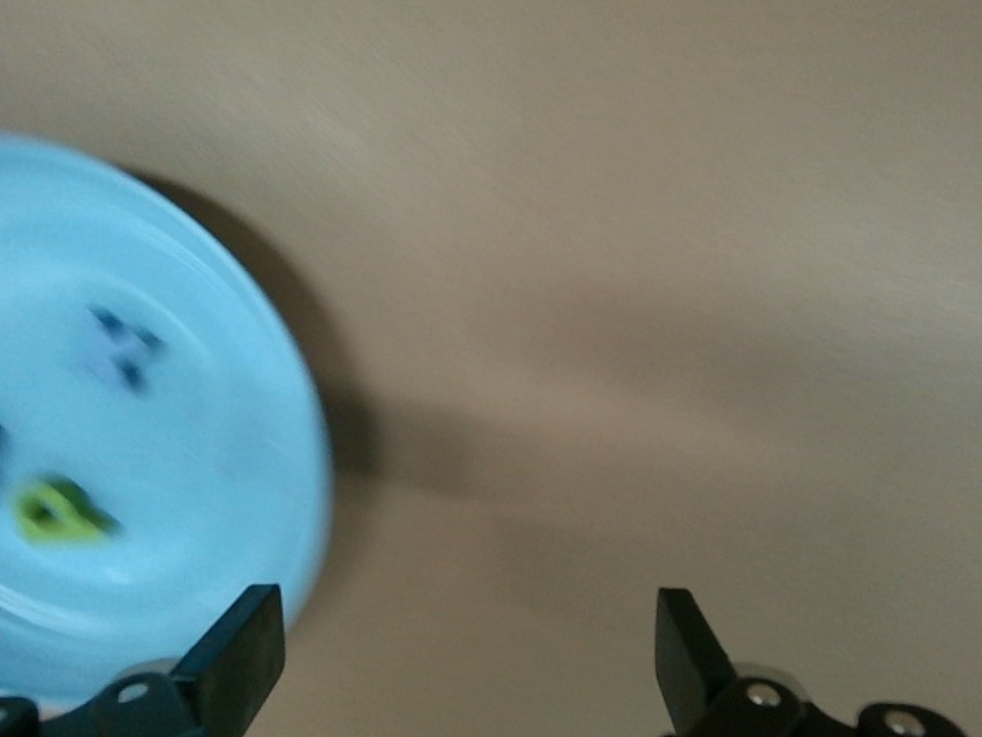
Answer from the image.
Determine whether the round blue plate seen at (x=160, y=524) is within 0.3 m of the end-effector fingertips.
Yes.

